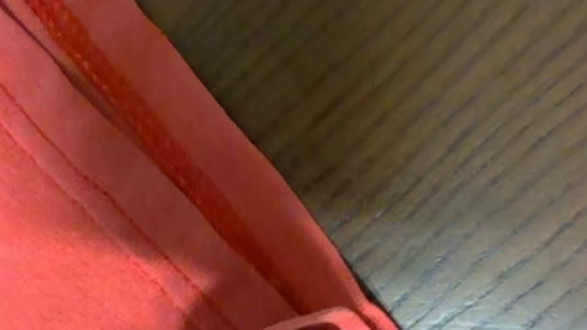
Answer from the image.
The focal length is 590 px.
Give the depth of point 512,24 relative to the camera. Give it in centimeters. roughly 11 centimeters
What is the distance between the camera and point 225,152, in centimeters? roughly 12 centimeters
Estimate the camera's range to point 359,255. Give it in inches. roughly 5 inches
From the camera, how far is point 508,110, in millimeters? roughly 114 millimeters
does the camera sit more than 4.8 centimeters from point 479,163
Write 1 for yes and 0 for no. 1
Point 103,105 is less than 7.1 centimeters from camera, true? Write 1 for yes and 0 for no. 0
